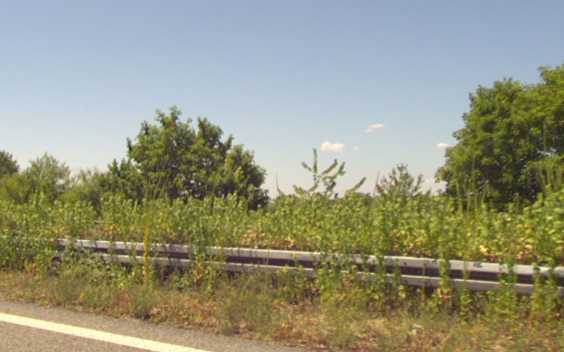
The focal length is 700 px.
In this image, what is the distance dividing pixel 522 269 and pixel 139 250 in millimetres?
5071

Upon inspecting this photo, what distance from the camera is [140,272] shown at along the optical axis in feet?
32.6

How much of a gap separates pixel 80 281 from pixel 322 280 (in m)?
4.28

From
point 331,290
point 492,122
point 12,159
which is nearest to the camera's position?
point 331,290

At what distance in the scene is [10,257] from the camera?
1149cm

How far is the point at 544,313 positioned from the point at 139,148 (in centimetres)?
3865

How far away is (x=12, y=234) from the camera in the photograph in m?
11.6

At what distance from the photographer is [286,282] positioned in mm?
9408

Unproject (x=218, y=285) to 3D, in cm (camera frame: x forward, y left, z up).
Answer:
(950, 89, -145)

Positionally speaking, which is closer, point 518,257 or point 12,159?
point 518,257

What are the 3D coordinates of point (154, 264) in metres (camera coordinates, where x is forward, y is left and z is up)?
(9.75, 1.82, -1.22)

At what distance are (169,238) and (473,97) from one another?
2558 cm

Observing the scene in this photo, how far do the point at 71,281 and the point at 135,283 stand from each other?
43.0 inches

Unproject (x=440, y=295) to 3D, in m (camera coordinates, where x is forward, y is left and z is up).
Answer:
(7.45, -1.58, -1.19)

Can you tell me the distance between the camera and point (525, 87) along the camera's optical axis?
32044 mm

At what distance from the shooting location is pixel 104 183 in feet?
152

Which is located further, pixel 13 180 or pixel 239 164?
pixel 13 180

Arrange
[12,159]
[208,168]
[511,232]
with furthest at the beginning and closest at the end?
[12,159] → [208,168] → [511,232]

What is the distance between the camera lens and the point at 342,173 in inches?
1504

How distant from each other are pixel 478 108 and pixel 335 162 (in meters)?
7.62

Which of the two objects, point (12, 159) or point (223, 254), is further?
point (12, 159)

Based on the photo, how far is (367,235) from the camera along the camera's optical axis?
831 cm

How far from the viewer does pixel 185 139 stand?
4437cm
